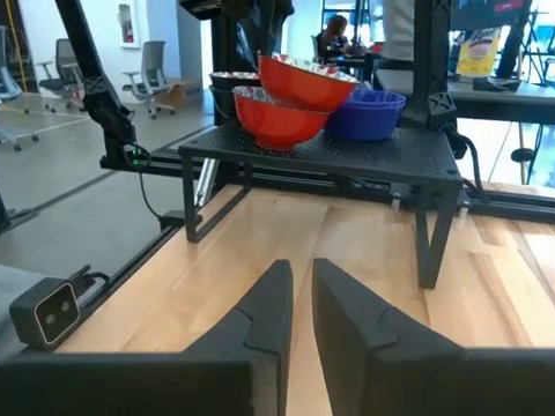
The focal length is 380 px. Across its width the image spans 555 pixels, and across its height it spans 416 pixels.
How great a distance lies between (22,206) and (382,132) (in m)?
2.752

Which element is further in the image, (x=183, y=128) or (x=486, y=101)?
(x=183, y=128)

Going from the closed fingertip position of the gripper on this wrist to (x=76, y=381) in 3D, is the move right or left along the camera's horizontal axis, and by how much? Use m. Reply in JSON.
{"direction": "left", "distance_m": 0.027}

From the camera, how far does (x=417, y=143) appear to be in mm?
502

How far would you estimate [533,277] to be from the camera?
0.465 m

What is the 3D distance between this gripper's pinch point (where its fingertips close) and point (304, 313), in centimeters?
29.9

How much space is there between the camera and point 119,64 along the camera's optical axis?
4.892 metres

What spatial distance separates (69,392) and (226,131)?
0.506 m

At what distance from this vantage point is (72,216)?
2421 mm

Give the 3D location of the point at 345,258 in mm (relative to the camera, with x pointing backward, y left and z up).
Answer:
(-493, -87, -65)

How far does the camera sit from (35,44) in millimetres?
4546

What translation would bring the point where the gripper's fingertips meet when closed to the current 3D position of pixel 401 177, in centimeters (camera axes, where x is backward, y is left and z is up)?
(-28.3, -12.0, 5.1)

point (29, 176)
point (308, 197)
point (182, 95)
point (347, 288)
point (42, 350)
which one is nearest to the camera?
point (347, 288)

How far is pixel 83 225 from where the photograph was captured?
7.568ft

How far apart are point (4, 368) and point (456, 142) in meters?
0.653

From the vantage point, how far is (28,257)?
1.976 metres

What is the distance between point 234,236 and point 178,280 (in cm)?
12.2

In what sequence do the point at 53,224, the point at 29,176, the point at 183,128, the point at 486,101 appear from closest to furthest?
the point at 486,101
the point at 53,224
the point at 29,176
the point at 183,128

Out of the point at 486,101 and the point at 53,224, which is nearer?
the point at 486,101

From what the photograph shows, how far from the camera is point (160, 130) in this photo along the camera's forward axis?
154.36 inches

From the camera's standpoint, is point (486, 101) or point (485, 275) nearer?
point (485, 275)

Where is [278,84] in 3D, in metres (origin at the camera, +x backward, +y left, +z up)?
(-0.402, 0.000, 0.131)

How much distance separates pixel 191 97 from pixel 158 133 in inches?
64.14

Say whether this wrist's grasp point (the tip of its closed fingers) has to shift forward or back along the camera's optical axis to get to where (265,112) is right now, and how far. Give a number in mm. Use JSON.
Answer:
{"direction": "forward", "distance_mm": 293}

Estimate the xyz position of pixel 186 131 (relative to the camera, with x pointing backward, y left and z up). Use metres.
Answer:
(-3.892, 0.940, 0.796)

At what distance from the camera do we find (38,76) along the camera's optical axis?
4.659m
